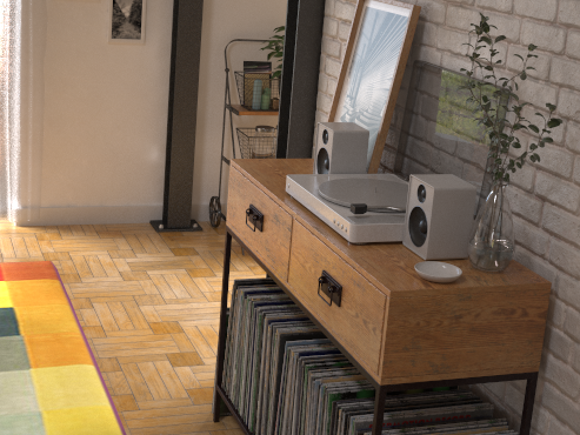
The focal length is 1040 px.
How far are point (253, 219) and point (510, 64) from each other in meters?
0.93

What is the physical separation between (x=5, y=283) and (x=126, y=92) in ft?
4.63

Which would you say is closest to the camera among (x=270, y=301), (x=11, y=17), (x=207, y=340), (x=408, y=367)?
(x=408, y=367)

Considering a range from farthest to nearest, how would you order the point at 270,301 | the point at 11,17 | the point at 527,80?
the point at 11,17 → the point at 270,301 → the point at 527,80

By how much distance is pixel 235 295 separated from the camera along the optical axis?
3509 mm

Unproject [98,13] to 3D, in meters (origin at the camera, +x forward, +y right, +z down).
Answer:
(5.57, -1.03, -1.10)

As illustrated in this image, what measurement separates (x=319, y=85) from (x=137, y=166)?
2.19 m

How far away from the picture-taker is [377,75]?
328cm

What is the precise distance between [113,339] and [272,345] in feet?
4.52

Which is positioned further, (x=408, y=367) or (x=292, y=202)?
(x=292, y=202)

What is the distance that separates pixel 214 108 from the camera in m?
5.95

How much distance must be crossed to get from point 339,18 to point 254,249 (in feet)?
3.26

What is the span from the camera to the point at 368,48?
132 inches

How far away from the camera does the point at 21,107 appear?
555 centimetres

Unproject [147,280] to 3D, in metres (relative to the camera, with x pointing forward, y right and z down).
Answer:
(5.09, -0.69, 0.30)

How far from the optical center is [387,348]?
240 cm

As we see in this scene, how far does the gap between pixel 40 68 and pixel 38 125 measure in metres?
0.30

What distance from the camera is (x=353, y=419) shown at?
2.61 metres

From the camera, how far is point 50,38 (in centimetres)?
552

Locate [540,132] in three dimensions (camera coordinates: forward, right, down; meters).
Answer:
(2.58, 0.62, -0.21)

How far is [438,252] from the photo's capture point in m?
2.58

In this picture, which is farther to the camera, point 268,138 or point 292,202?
point 268,138

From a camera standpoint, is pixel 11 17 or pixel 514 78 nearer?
pixel 514 78
